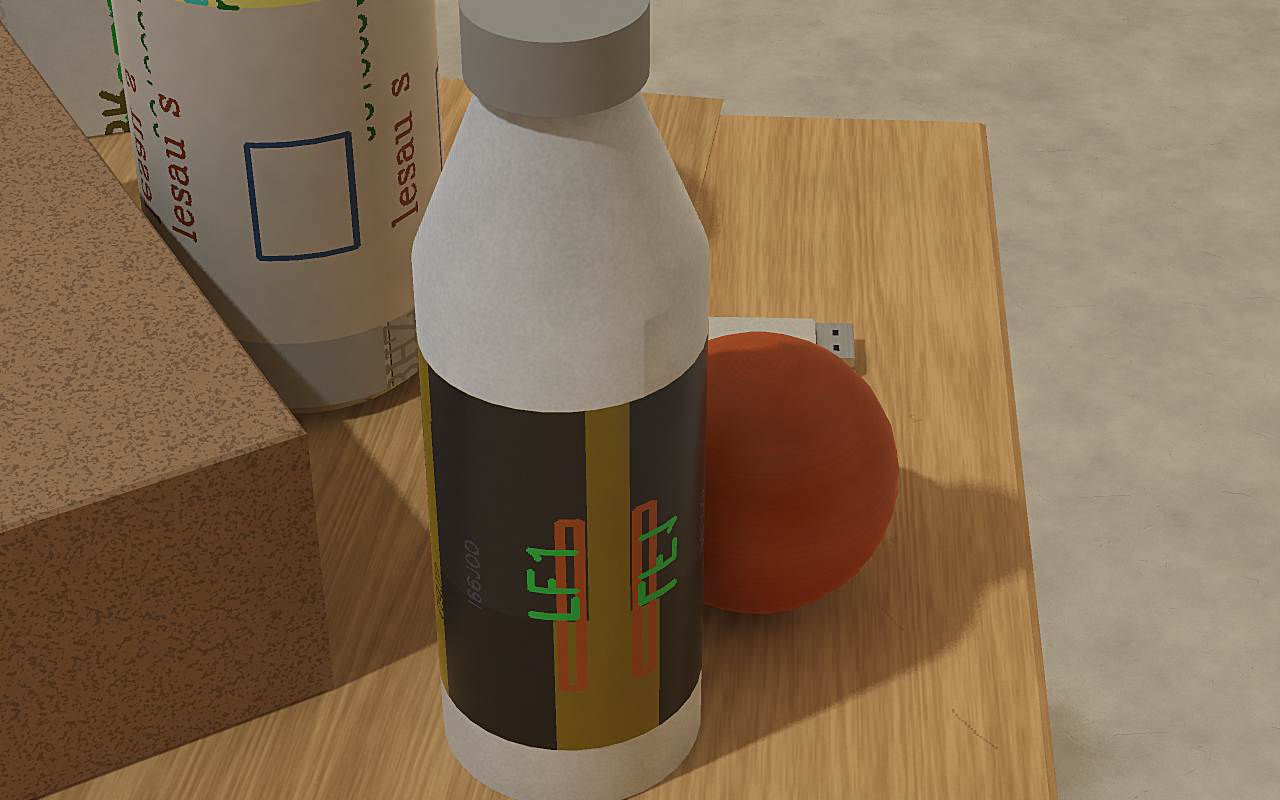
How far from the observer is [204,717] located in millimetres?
463

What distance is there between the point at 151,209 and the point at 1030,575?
0.674 ft

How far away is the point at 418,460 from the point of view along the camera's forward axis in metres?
0.535

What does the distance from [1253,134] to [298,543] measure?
1.682 m

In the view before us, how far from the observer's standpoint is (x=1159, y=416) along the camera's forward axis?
1.700 m

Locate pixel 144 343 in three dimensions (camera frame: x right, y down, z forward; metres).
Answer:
(-0.094, -0.011, 0.459)

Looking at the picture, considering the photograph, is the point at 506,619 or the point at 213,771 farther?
the point at 213,771

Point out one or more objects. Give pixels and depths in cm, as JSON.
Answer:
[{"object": "bottle", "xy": [564, 410], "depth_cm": 39.5}]

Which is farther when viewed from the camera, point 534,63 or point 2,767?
point 2,767

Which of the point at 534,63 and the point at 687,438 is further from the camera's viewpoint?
the point at 687,438

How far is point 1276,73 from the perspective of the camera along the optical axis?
2095mm

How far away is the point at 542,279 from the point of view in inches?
15.11

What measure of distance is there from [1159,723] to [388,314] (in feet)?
3.325

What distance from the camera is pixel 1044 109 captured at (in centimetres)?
204.6

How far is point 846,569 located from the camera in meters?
0.474

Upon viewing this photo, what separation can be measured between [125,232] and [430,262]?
0.390ft

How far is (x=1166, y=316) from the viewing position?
70.83 inches

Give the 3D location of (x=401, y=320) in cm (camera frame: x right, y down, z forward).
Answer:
(-5.3, -1.8, 53.9)
